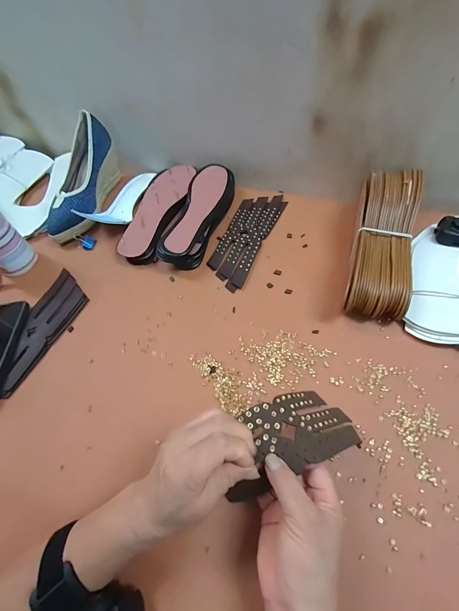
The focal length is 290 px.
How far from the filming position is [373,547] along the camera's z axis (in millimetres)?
278

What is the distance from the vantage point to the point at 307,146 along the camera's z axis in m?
0.477

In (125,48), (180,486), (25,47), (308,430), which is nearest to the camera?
(180,486)

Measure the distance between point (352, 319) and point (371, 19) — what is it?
1.219 feet

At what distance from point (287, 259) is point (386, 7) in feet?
1.045

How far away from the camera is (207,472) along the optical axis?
21.7 cm

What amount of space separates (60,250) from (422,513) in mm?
639

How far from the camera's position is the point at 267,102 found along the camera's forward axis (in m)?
0.524

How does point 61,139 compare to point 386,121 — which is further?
point 61,139

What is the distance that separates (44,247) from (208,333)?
1.193 feet

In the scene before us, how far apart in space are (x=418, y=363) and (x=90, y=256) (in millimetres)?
540

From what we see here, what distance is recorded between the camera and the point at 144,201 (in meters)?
0.540

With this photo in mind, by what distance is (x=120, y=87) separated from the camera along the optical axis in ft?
1.697

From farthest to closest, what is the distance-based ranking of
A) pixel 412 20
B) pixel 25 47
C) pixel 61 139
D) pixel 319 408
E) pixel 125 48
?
1. pixel 61 139
2. pixel 25 47
3. pixel 125 48
4. pixel 412 20
5. pixel 319 408

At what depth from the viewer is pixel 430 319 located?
0.378 metres

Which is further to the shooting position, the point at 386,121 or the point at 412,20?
the point at 386,121

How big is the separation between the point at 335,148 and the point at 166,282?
355mm

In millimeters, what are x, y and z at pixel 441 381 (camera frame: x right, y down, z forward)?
(261, 93, 353)

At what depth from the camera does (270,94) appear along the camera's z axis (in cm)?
51.6

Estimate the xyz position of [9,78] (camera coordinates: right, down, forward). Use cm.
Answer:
(-43.2, -44.5, 56.1)

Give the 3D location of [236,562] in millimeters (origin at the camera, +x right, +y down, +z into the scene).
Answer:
(6, 254, 282)

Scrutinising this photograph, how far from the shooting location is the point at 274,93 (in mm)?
514

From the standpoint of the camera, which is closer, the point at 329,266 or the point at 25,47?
the point at 329,266
